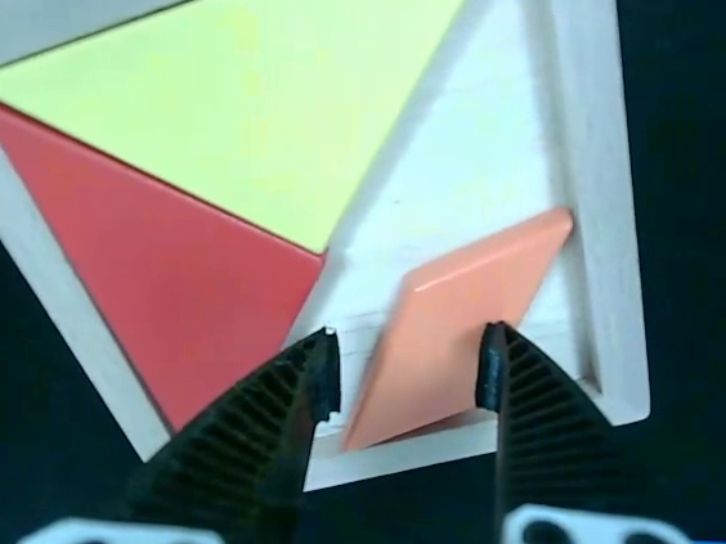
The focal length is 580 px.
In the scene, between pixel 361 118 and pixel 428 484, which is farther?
pixel 428 484

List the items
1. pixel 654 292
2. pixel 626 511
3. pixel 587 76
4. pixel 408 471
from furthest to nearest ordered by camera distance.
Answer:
pixel 408 471 > pixel 654 292 > pixel 587 76 > pixel 626 511

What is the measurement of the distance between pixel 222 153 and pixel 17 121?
0.126ft

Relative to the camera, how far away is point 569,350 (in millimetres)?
137

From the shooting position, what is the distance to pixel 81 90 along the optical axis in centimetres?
11.1

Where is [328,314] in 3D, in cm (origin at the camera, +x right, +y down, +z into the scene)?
(-0.8, 1.0, 13.6)

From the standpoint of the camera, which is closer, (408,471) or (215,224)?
(215,224)

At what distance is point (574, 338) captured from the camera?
0.136m

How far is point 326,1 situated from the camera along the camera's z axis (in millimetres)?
102

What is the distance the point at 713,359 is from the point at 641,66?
72 millimetres

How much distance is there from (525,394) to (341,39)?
7.2 centimetres

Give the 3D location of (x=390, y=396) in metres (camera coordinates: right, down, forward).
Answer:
(0.007, 0.031, 0.142)

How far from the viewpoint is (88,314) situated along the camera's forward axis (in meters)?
0.134

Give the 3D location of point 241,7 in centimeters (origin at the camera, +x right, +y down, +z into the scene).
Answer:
(-2.1, -4.6, 10.3)

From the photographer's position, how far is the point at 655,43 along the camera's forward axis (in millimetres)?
106

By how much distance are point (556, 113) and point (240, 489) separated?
88 millimetres

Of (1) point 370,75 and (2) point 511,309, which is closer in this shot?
(1) point 370,75

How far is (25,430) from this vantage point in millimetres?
149

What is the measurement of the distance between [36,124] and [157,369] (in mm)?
59

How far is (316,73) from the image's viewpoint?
10.8 centimetres

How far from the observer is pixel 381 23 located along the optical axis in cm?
10.4

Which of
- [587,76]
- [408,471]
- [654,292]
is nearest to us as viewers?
[587,76]
